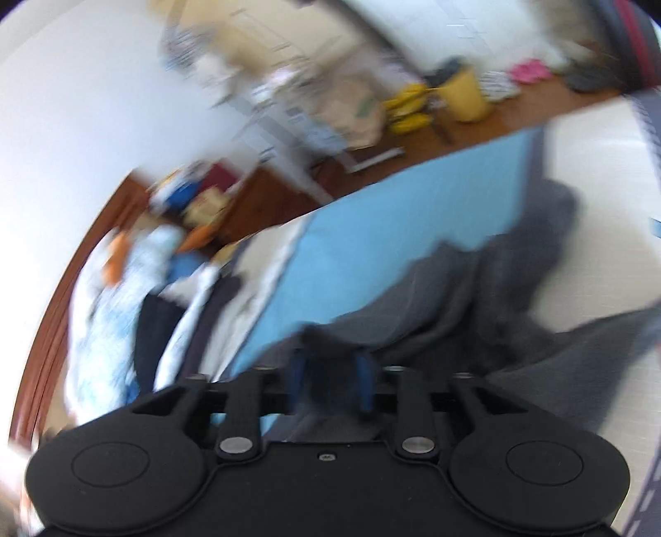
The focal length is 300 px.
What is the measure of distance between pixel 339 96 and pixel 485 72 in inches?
29.42

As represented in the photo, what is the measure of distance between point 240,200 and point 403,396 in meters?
1.36

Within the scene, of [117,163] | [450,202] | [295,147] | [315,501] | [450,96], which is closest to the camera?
[315,501]

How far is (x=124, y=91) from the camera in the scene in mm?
1254

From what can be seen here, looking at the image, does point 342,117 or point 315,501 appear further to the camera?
point 342,117

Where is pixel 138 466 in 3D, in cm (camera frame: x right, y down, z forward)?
(-3.6, 3.5, 4.4)

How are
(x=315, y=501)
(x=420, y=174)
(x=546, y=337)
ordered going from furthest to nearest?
(x=420, y=174) > (x=546, y=337) > (x=315, y=501)

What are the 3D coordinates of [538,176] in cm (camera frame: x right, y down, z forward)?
(20.9, -10.9, 23.4)

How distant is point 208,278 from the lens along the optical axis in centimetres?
60.6

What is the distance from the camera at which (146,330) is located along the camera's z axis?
609 mm

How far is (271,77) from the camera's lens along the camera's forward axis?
1127 millimetres

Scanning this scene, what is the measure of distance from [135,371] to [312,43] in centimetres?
181.4

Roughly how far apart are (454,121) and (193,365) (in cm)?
141.7

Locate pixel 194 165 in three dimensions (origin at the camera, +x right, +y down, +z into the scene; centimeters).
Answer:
(-71.4, -66.8, 148.1)

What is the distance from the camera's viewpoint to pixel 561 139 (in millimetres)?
225

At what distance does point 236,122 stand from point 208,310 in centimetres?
155.9

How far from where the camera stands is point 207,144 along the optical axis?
5.185 ft

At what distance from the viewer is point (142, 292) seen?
2.563ft

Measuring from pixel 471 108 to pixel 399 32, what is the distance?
55.7cm

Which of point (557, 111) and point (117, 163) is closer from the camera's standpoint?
point (557, 111)

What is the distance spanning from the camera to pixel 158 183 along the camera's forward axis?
53.49 inches

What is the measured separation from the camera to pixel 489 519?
0.113 ft

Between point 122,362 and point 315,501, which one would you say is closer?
point 315,501
